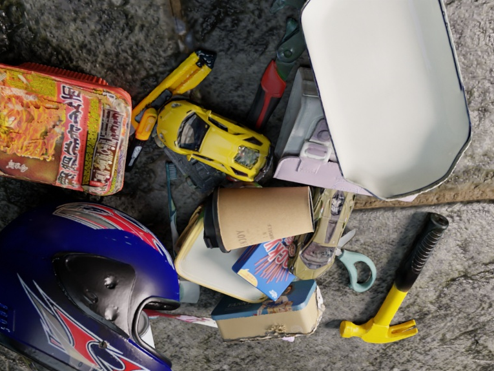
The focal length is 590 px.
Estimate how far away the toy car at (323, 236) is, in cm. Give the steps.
Edge pixels: (337, 190), (304, 279)
Real size across the view ~ 13.6 cm
Size in the image = sqrt((337 - 304)**2 + (279 - 190)**2) = 95 px
Distance = focal length * real size / size in the image = 590 * 13.6 / 95 = 84.5 cm
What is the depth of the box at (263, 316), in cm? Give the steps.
Edge pixels: (212, 319), (322, 297)
Real size across the view ~ 18.2 cm
Size in the image = sqrt((322 - 212)**2 + (319 - 297)**2) = 112 px
Distance = focal length * real size / size in the image = 590 * 18.2 / 112 = 95.9 cm
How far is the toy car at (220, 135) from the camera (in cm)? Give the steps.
Edge pixels: (157, 116), (266, 164)
Real size across the view ~ 15.0 cm
Size in the image = sqrt((266 - 157)**2 + (164 - 116)**2) = 119 px
Distance = focal length * real size / size in the image = 590 * 15.0 / 119 = 74.4 cm
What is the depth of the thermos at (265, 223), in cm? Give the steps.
Edge pixels: (203, 221), (312, 216)
Real size across the view ~ 14.7 cm
Size in the image = sqrt((312 - 203)**2 + (221 - 216)**2) = 109 px
Distance = focal length * real size / size in the image = 590 * 14.7 / 109 = 79.6 cm
